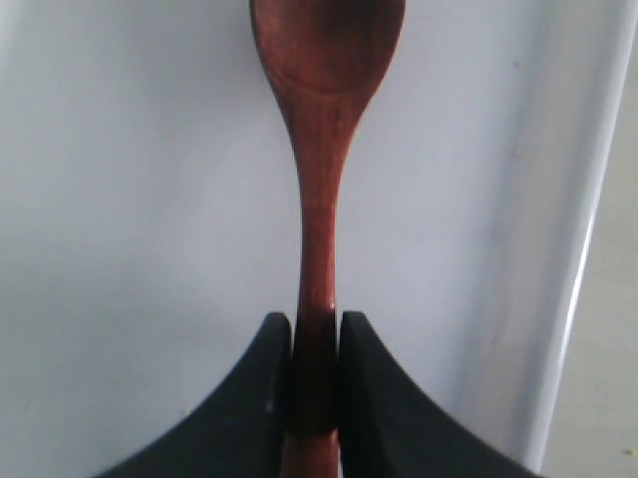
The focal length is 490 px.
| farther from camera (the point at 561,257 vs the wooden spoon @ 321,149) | The point at 561,257 |
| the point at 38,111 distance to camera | 0.147 m |
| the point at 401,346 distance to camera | 0.150 m |
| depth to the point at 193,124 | 0.150 m |
